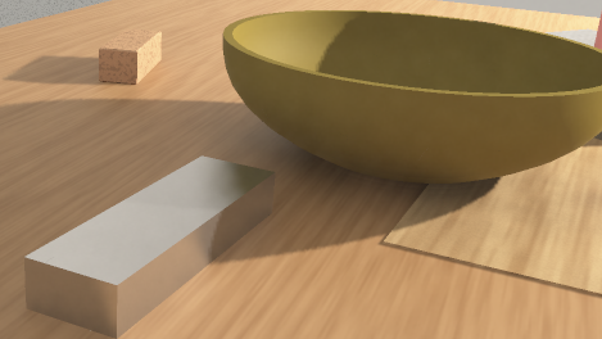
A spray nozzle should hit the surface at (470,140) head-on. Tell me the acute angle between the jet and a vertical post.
approx. 66 degrees
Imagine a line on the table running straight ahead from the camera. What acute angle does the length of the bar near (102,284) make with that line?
approx. 20 degrees
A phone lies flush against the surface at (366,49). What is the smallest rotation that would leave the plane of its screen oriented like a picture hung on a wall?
approx. 28 degrees
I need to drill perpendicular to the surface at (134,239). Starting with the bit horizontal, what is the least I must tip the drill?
approx. 90 degrees
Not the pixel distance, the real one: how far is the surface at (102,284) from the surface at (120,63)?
approx. 27.0 cm
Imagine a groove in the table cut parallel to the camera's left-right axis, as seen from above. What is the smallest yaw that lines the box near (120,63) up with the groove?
approx. 87 degrees
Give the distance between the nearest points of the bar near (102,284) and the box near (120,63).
approx. 16.8 cm
